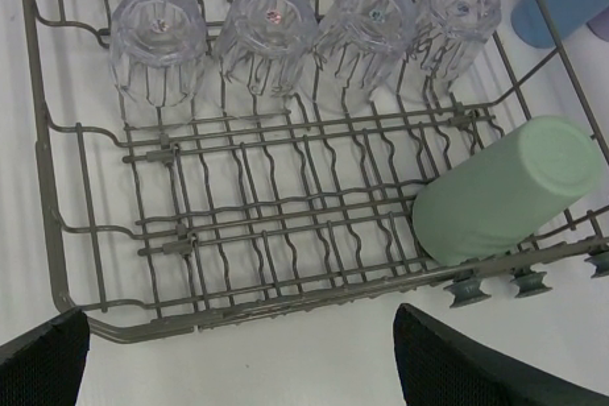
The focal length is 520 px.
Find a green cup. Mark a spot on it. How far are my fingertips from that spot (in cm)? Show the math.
Where the fingertips would meet: pixel (236, 317), depth ≈ 14.9 cm
Green cup: pixel (506, 191), depth ≈ 34.8 cm
Ahead = object depth − fingertip depth = 34.8 − 14.9 = 19.9 cm
Right of the fingertips ≈ 18.1 cm
Down from the fingertips ≈ -6.0 cm
Distance = √(ahead² + right² + down²) = √(19.9² + 18.1² + (-6.0)²) = 27.6 cm
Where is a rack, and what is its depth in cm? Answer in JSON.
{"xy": [49, 237], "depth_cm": 31.4}
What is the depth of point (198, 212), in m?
0.425
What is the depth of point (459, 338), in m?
0.114
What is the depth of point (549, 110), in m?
0.525
